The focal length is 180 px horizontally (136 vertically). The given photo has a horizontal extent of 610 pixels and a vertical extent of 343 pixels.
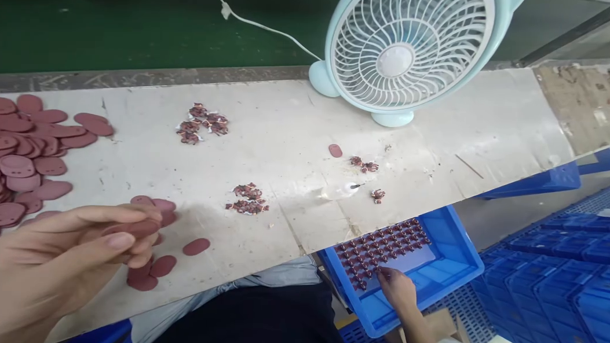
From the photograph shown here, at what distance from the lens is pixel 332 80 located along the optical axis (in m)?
0.339

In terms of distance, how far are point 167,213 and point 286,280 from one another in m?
0.288

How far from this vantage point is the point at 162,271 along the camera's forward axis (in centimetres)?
23.4

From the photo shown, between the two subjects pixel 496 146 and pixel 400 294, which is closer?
pixel 400 294

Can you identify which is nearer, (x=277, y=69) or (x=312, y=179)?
(x=312, y=179)

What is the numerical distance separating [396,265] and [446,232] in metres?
0.216

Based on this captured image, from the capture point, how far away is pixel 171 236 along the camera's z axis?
251 millimetres

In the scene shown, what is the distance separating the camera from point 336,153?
34.4 centimetres

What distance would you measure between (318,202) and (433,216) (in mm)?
498

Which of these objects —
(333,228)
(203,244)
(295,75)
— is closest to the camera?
(203,244)

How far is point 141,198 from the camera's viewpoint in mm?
257

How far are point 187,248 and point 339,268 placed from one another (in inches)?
12.95

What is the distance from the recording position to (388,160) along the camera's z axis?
368 millimetres

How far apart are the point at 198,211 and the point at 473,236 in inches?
81.51

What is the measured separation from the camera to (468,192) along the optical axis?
0.396 m

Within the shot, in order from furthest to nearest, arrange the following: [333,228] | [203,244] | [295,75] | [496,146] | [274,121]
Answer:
[496,146] > [295,75] > [274,121] > [333,228] > [203,244]

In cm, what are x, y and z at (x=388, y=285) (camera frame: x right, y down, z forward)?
(21.9, 39.5, 41.8)

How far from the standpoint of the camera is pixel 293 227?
0.285 m

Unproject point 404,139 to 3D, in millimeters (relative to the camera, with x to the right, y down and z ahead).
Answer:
(215, -89, 397)

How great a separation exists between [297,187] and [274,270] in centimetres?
25.3

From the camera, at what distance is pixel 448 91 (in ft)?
0.924

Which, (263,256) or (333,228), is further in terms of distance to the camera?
(333,228)

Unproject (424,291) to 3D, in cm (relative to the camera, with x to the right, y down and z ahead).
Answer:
(34.8, 46.1, 45.8)
